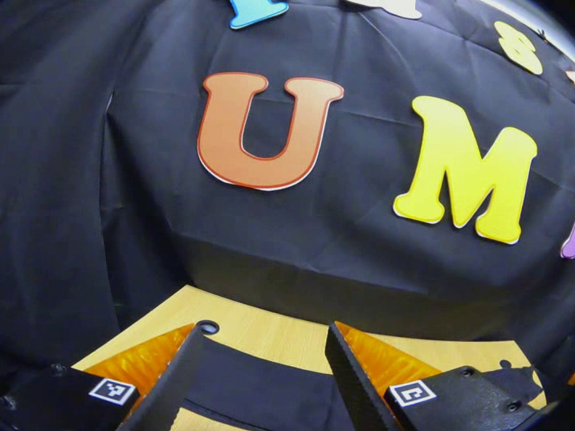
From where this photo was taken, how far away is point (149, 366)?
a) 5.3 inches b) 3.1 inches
b

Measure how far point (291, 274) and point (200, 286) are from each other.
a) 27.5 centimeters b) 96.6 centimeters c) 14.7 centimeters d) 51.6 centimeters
a

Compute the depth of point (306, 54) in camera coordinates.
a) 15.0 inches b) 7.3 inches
a

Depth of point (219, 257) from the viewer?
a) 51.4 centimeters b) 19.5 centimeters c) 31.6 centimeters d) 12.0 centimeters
a

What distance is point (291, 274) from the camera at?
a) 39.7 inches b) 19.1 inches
b

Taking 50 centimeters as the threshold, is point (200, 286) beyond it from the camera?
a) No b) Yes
b

